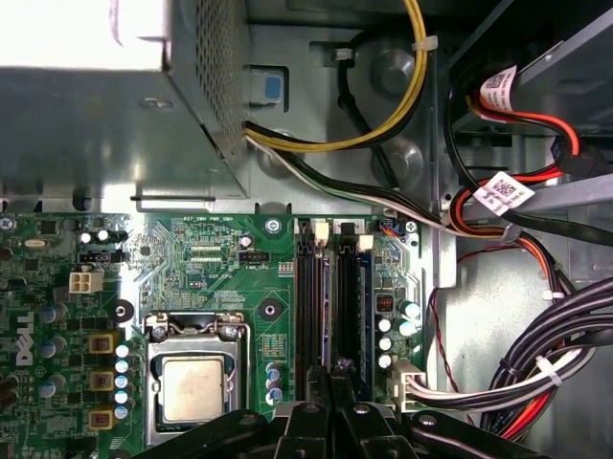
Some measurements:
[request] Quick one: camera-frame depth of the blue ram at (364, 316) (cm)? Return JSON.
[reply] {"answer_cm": 18.1}
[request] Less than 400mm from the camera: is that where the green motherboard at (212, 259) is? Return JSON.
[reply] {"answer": true}
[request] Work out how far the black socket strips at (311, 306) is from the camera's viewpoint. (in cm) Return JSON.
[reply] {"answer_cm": 19.4}
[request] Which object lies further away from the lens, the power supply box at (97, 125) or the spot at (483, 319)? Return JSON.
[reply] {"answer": "spot at (483, 319)"}
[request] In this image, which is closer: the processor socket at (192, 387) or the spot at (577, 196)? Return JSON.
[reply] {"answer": "spot at (577, 196)"}
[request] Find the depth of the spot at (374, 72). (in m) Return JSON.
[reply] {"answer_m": 0.217}
